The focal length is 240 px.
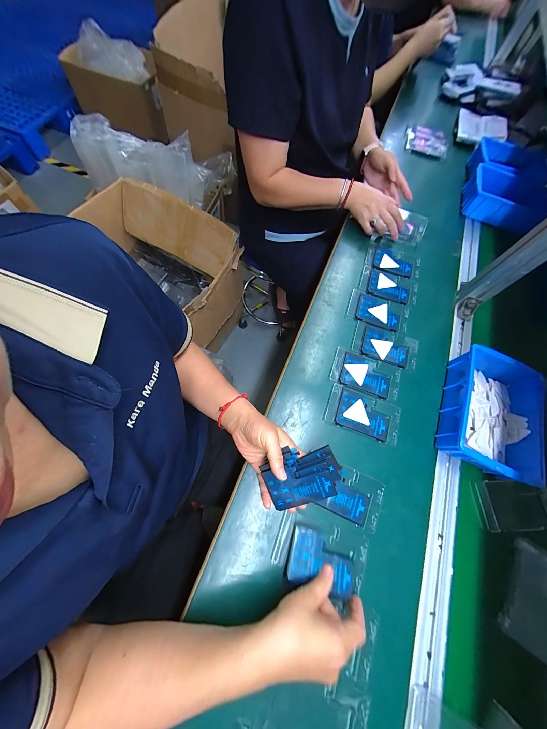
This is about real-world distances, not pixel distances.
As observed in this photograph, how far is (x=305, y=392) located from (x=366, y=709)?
1.290 feet

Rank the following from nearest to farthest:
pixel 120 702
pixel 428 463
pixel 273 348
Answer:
pixel 120 702 → pixel 428 463 → pixel 273 348

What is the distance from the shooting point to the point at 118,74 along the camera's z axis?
1.486 meters

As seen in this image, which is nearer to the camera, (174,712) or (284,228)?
(174,712)

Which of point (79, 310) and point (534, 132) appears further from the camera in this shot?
point (534, 132)

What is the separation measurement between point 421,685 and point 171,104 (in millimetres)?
1917

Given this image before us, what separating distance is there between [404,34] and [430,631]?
1.480 meters

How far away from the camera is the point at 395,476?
0.396 meters

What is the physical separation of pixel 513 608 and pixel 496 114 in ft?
3.862

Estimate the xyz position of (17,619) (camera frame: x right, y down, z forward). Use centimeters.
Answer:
(-17.2, 17.2, 16.4)

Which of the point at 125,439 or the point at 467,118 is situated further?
the point at 467,118

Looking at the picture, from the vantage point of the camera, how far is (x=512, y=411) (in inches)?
16.99

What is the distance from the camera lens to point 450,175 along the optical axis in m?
0.722

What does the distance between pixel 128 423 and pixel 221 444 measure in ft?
0.981

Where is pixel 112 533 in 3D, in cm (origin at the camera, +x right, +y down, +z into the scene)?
(-15.0, 15.8, 22.7)

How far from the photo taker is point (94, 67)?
1528 millimetres

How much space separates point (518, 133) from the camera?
71.3cm

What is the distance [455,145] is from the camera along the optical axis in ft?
2.345

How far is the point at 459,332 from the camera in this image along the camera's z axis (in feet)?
1.695

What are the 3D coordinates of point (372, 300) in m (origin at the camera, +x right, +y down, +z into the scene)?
(0.209, -0.136, 0.515)

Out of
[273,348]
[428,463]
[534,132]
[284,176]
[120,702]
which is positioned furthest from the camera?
[273,348]

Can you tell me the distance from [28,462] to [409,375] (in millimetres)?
516

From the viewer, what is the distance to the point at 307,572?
331 mm
